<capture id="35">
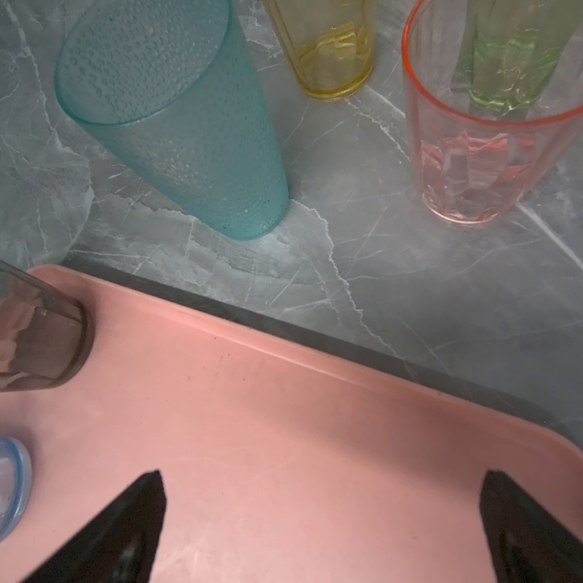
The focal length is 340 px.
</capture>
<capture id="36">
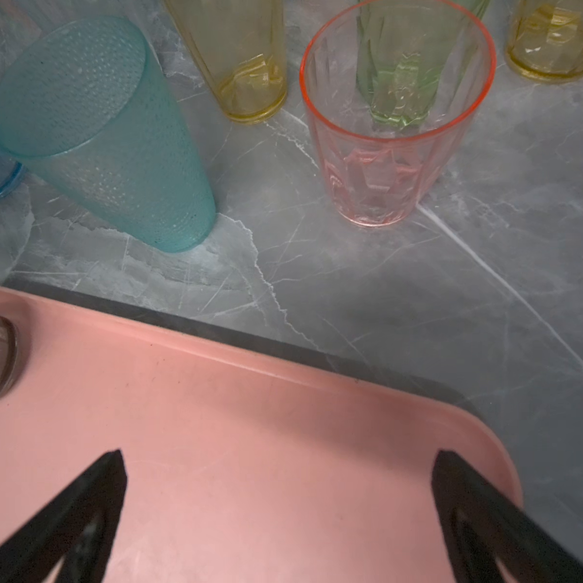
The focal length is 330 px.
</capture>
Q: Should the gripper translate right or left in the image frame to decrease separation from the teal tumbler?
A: Left
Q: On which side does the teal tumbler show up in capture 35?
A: Left
